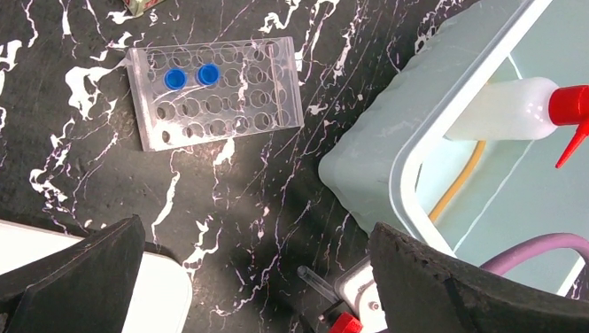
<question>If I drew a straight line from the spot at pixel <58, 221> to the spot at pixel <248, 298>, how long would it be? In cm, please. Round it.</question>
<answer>18 centimetres</answer>
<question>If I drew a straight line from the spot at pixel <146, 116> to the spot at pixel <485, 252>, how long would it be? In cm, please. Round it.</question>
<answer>35 centimetres</answer>
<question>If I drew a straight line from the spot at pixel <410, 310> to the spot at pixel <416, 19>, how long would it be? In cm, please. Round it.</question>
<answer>39 centimetres</answer>
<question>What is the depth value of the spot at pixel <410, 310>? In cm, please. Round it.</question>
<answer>11 centimetres</answer>
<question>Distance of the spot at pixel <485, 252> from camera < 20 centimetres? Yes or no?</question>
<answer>no</answer>
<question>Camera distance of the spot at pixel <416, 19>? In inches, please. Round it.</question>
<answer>17 inches</answer>
